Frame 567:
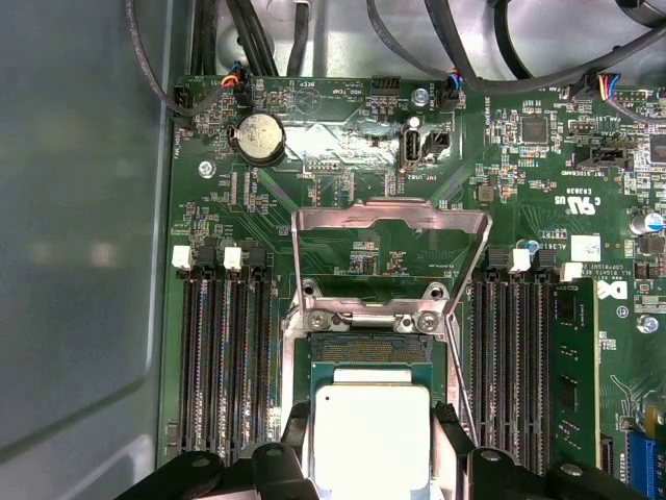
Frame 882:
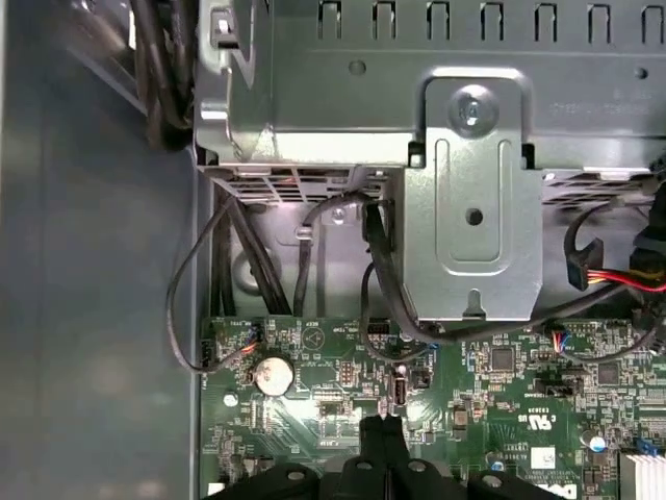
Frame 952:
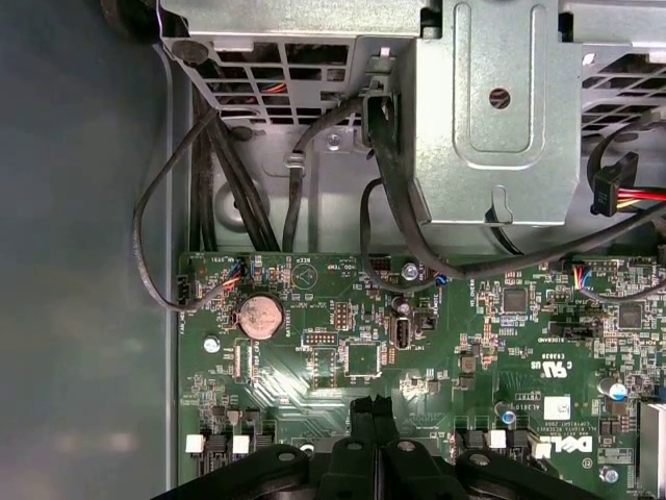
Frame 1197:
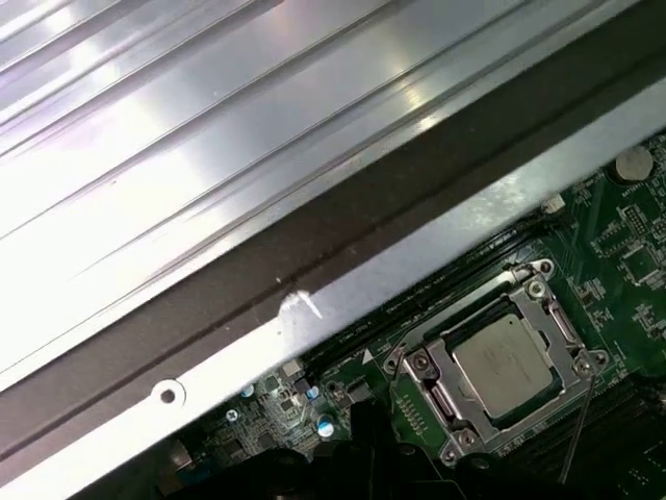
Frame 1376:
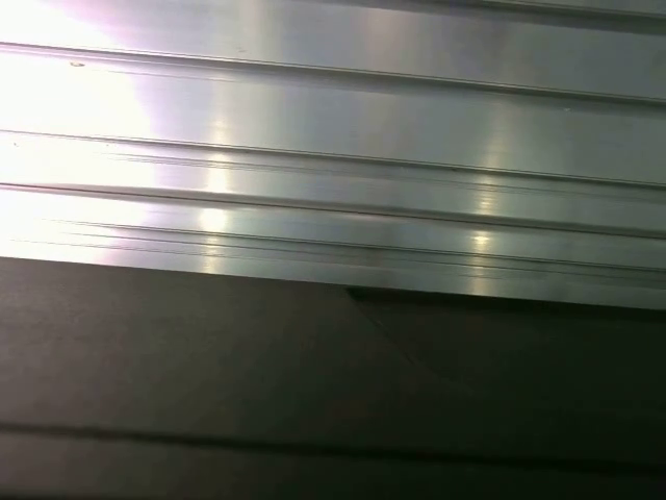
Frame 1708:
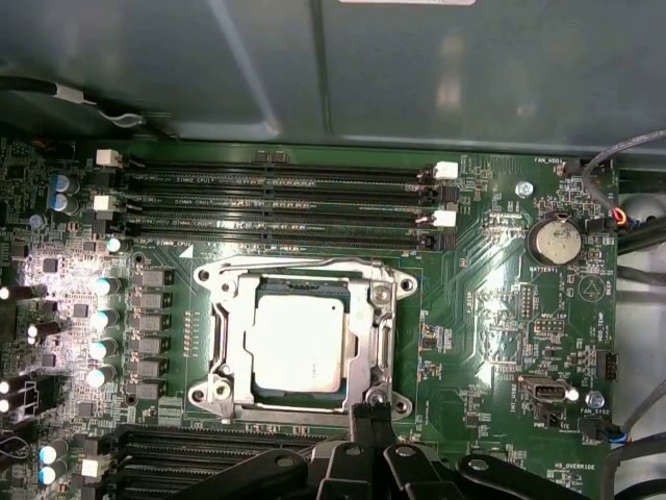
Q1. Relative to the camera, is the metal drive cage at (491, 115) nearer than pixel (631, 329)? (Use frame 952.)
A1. Yes

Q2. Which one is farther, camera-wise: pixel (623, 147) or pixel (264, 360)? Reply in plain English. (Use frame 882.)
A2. I'd go with pixel (264, 360).

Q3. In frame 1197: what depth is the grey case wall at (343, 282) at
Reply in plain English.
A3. About 6.1 cm.

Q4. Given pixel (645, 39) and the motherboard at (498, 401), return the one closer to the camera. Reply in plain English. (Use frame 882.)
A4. It looks like pixel (645, 39) is nearer.

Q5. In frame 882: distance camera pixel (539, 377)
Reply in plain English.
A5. The depth is 22.2 cm.

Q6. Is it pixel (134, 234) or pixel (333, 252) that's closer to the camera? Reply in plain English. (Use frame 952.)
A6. The closer one is pixel (134, 234).

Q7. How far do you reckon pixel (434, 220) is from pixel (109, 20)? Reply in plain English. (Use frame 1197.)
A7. approx 24.6 cm

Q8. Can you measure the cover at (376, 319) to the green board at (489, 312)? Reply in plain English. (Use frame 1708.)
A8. ~5.3 cm

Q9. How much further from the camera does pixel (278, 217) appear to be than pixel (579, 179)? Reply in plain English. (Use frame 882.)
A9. 7.9 cm farther.

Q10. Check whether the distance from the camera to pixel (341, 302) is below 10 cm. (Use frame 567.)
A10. No

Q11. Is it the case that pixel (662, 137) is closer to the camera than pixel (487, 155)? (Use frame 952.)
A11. No

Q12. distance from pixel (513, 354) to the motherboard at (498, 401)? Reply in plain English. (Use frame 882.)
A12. Looks like 2.6 cm.

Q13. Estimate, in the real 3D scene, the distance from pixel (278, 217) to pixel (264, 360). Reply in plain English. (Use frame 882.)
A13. Close to 8.1 cm.

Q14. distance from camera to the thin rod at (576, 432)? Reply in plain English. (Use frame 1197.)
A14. Approximately 21.0 cm.

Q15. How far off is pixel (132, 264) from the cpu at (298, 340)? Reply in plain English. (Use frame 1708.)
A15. That's roughly 8.7 cm.

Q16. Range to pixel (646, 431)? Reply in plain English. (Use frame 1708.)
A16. Somewhere near 19.8 cm.

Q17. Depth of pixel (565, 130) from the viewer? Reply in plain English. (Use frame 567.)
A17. 18.5 cm from the camera.

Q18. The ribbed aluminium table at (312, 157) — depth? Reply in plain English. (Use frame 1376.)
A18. It's about 19.6 cm away.

